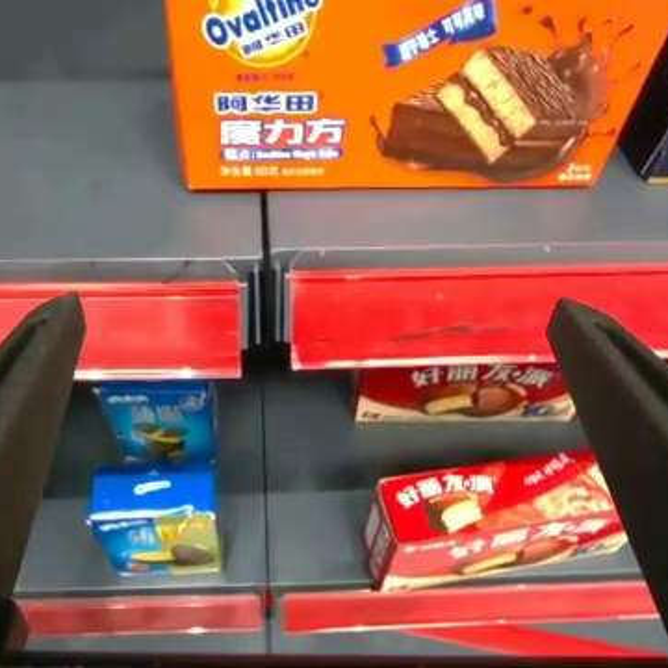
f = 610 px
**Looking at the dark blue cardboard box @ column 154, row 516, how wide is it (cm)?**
About 9.6 cm, judging by the image.

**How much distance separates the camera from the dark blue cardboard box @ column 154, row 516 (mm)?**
Approximately 459 mm.

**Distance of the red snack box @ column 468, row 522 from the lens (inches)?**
18.5 in, roughly.

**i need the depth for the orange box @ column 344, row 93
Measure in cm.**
The orange box @ column 344, row 93 sits about 22.6 cm away.

